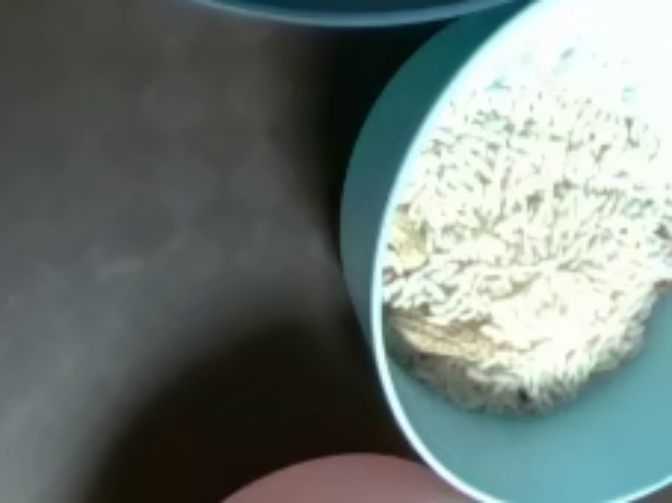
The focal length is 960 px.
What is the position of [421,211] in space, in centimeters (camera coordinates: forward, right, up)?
(21.0, 1.9, 0.9)

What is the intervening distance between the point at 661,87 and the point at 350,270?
89 millimetres

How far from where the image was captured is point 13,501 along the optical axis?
21.1cm

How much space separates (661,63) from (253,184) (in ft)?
0.321

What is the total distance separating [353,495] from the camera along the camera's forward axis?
20.3 centimetres

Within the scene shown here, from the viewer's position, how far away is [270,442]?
231 mm

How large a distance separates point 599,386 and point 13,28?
0.157 metres

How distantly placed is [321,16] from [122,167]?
0.069m

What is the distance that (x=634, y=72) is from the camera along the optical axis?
8.68 inches

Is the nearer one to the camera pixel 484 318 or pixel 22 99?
pixel 22 99

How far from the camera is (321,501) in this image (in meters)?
0.202

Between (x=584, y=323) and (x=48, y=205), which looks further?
(x=584, y=323)

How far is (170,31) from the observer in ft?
0.638

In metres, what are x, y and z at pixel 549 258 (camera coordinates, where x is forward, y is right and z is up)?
(0.223, 0.050, -0.002)

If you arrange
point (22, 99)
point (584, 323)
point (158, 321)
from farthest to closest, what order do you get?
point (584, 323)
point (158, 321)
point (22, 99)

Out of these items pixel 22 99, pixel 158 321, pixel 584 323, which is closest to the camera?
pixel 22 99

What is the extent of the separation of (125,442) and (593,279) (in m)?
0.115

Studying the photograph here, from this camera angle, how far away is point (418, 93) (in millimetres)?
187

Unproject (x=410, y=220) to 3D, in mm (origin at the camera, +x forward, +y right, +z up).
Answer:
(210, 16, 7)

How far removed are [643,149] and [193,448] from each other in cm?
12.9

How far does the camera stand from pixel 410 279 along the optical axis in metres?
0.214

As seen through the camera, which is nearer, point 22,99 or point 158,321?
point 22,99

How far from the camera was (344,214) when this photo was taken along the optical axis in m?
0.209
